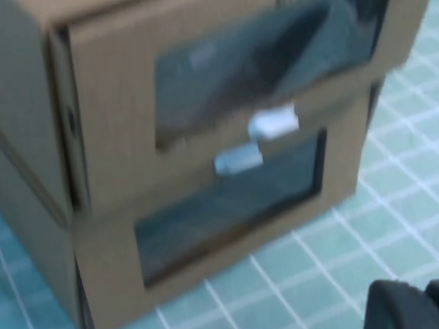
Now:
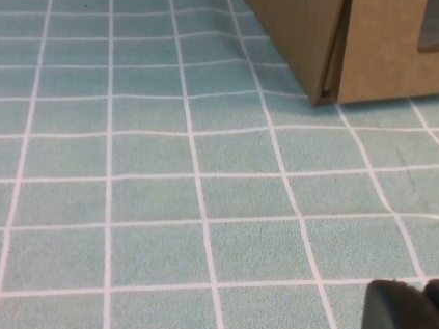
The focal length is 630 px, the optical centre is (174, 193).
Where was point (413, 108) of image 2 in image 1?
[158, 314]
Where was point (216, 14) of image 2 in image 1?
out of view
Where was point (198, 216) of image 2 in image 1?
out of view
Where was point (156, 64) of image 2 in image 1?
out of view
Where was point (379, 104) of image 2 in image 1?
[131, 316]
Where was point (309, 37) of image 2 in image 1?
[61, 291]
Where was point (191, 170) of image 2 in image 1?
out of view
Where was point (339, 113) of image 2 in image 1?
out of view
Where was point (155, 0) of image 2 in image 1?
out of view
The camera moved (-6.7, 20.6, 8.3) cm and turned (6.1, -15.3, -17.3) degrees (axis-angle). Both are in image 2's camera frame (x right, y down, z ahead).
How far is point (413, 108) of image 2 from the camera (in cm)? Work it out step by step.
Same point in image 1: (158, 314)
Lens distortion: small
Without the rotation = (158, 314) rotated by (-6.1, 15.3, 17.3) degrees = (280, 403)
Parallax in y = 403 − 108 = 295 px
Pixels from centre = 403 − 193 = 210 px
Depth = (focal length × move down − pixels from centre × move ahead) ÷ parallax = (630 × 20.6 − 210 × 8.3) ÷ 295 = (12978 − 1743) ÷ 295 = 11235 ÷ 295 = 38.1 cm
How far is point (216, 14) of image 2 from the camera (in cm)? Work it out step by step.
Same point in image 1: out of view, so can't triangulate
Estimated depth ≈ 47.8 cm
